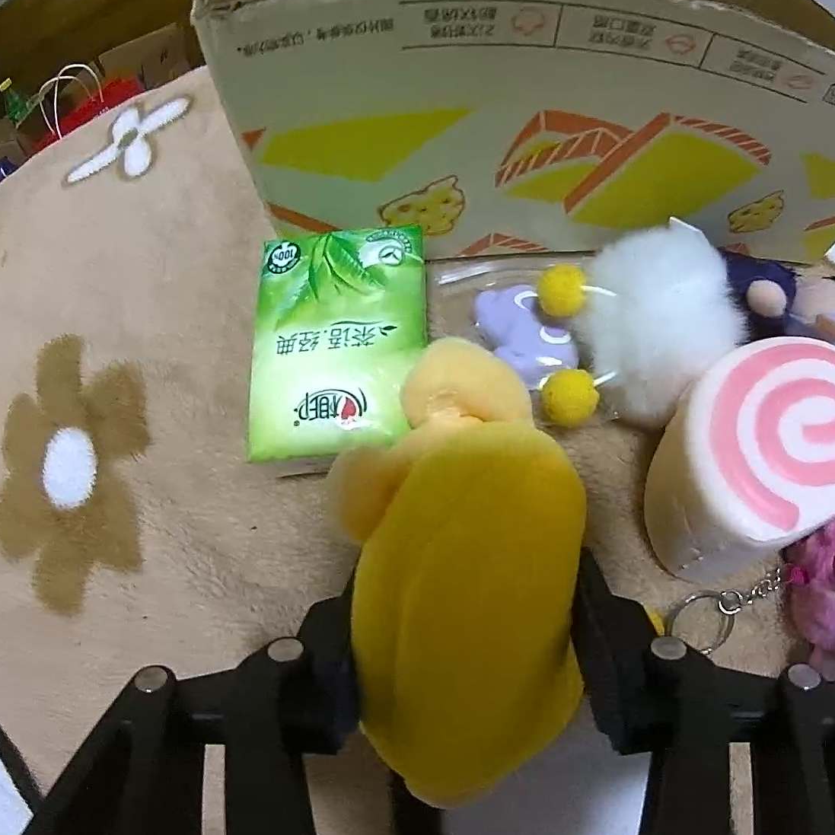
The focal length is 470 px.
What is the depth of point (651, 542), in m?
0.139
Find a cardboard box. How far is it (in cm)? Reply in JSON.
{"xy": [492, 109], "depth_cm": 9.9}
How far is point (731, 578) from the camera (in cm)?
13.5
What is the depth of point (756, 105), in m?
0.092
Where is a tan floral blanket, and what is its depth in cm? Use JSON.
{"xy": [83, 428], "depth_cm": 13.8}
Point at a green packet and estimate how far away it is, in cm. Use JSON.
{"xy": [340, 322], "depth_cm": 12.3}
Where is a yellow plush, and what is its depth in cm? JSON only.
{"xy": [467, 518], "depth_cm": 8.2}
